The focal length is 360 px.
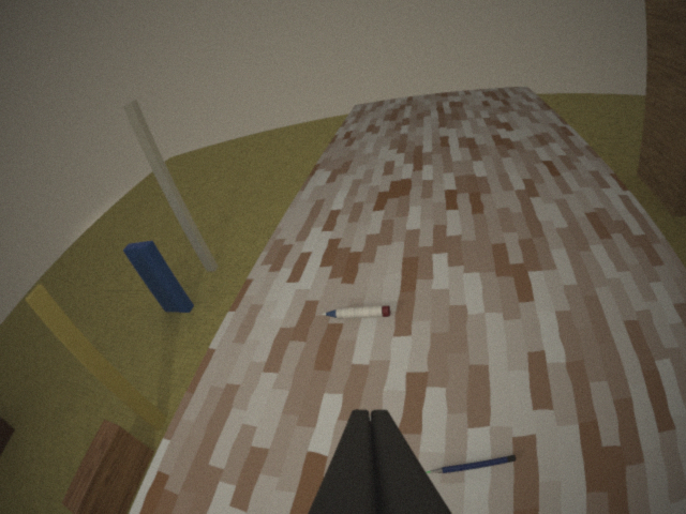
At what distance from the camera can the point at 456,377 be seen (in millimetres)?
401

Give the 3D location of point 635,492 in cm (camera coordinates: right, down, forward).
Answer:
(29.6, 23.8, 21.6)

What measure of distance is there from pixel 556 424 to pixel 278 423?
1.089 feet

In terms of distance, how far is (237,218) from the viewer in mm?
2791

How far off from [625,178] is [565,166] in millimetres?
1965

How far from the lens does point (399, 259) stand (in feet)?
1.98

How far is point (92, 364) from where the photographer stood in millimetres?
1069

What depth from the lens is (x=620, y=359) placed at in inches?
13.36

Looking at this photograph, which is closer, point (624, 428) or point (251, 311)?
point (624, 428)

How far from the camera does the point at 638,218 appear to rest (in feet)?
1.69

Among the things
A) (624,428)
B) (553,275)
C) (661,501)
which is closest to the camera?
(661,501)

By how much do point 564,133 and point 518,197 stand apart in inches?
16.64

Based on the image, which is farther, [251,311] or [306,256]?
[306,256]

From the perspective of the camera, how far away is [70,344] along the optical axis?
98.7 cm

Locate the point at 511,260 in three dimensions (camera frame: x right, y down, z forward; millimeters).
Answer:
(272, 6, 530)

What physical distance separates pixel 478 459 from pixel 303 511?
0.633 ft

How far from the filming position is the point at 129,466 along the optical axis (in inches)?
43.28
